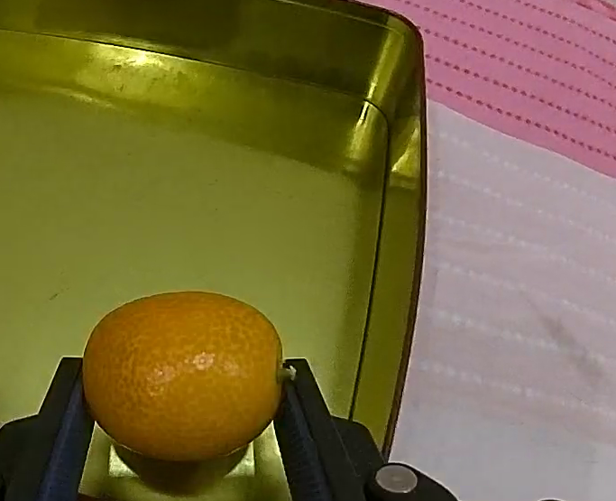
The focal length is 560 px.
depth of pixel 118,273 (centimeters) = 17.5
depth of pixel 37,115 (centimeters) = 19.8
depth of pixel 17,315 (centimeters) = 16.0
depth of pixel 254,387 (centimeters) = 10.3
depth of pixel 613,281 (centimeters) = 21.5
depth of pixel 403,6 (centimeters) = 27.3
